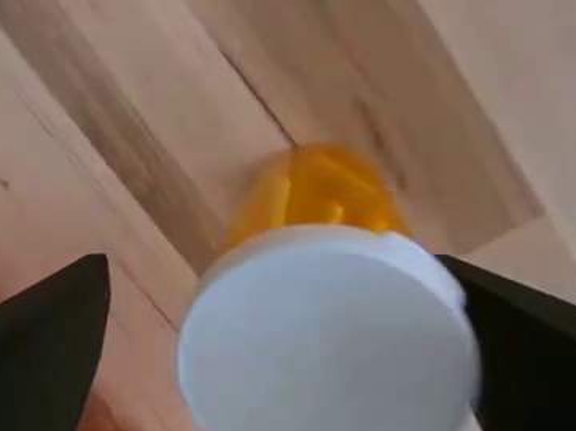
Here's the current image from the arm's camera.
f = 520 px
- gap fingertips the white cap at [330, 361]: 3.3 cm
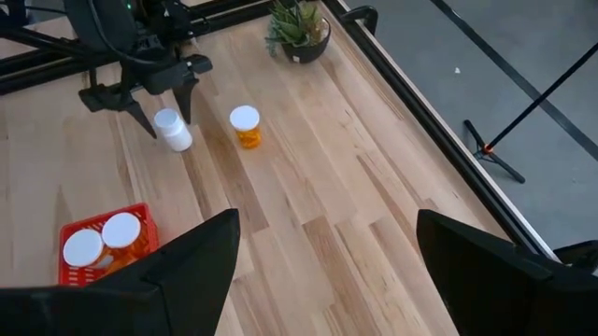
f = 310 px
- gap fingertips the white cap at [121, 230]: 33.2 cm
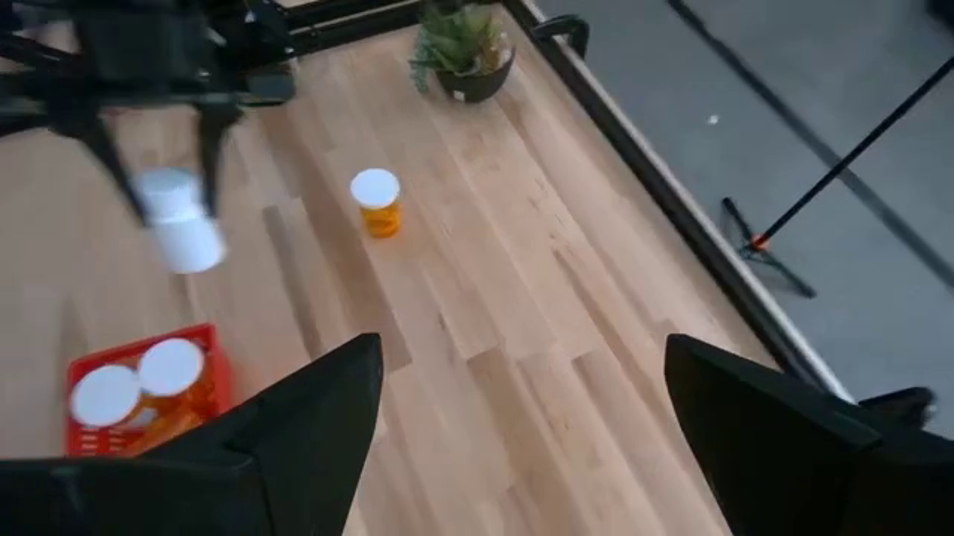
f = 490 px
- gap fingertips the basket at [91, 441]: 43.0 cm
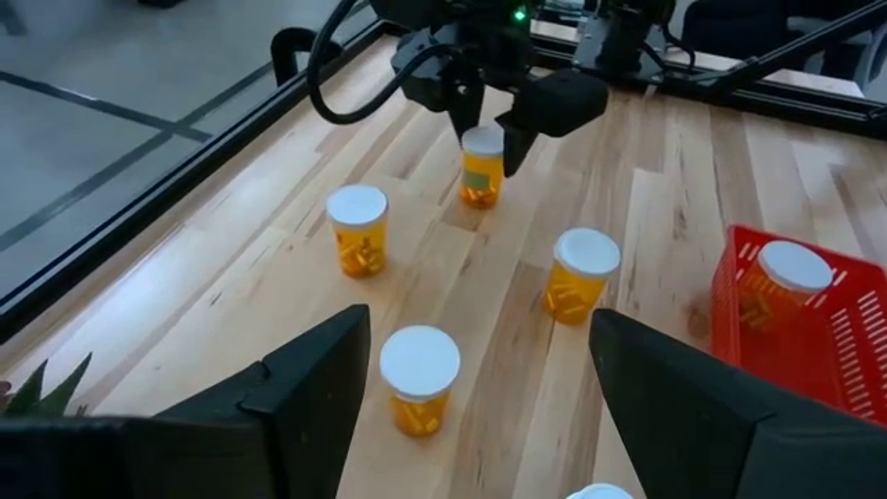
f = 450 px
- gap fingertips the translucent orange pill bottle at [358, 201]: 24.6 cm
